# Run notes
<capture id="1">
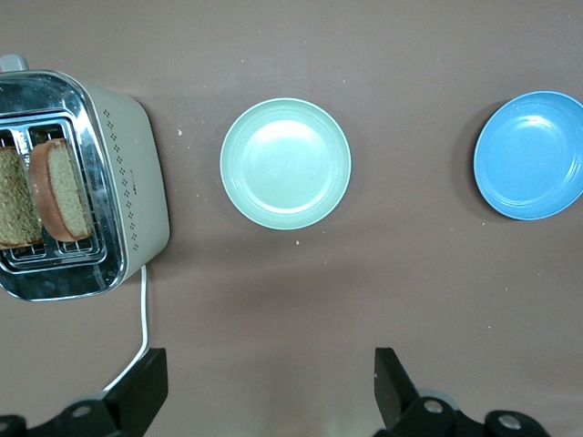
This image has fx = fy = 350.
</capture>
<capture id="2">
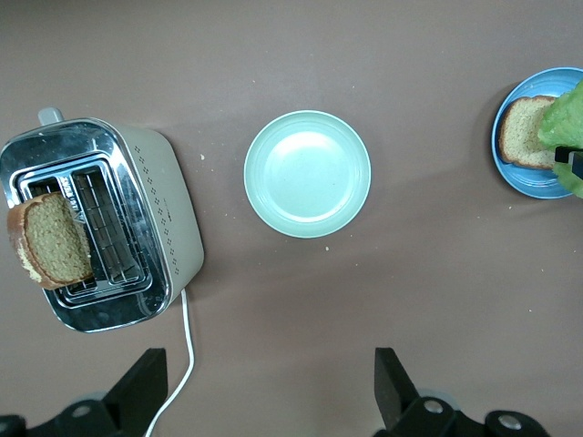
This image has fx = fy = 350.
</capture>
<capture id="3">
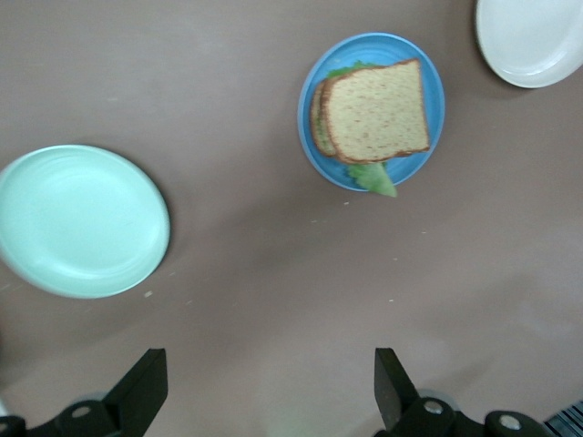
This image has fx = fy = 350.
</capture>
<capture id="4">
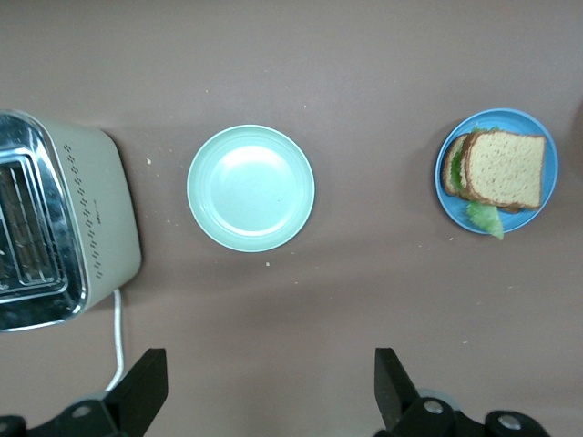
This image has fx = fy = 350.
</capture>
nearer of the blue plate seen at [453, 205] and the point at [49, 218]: The point at [49, 218].
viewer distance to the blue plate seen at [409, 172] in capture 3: 49.8 cm.
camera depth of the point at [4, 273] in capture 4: 40.1 cm.
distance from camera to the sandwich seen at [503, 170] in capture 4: 51.8 cm.
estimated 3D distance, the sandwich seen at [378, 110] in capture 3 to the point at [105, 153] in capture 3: 32.8 cm.
